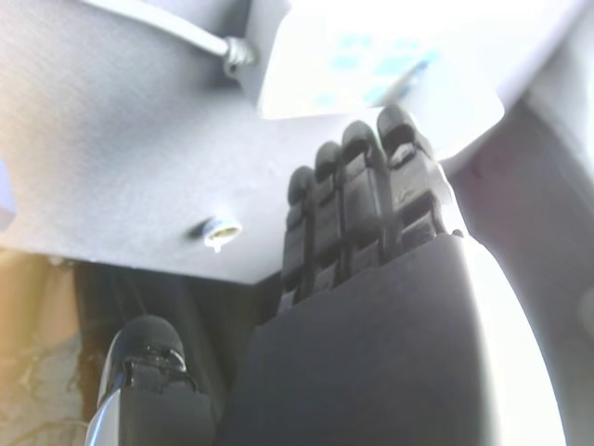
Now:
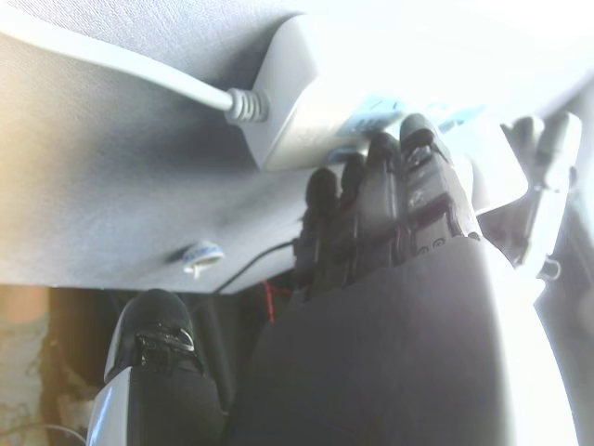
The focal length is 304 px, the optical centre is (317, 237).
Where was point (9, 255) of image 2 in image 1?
[54, 222]
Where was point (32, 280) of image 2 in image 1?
[74, 252]
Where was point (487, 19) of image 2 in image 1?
out of view
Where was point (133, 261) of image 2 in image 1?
[159, 235]
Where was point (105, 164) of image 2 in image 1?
[129, 122]
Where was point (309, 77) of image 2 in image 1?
[288, 7]
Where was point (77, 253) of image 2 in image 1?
[110, 222]
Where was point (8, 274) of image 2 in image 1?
[53, 244]
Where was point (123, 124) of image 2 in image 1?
[142, 78]
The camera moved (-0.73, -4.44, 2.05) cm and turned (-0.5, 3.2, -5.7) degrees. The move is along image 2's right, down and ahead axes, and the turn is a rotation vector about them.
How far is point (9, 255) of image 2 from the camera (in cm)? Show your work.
Match in image 1: (54, 222)
Lens distortion: too large to triangulate
Depth by eye ~ 19.0 cm
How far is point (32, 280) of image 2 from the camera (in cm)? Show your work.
Match in image 1: (74, 252)
Lens distortion: small
With the camera's turn undone = (74, 252) rotated by (0.5, -3.2, 5.7) degrees = (45, 224)
Parallax in y = 224 - 280 = -56 px
Pixels from centre = 224 - 237 = -13 px
Depth = (focal length * move down - pixels from centre * move ahead) / parallax = (304 * (-4.44) - (-13) * 2.05) / (-56) = (-1349.76 - (-26.65)) / (-56) = -1323.11 / (-56) = 23.6 cm
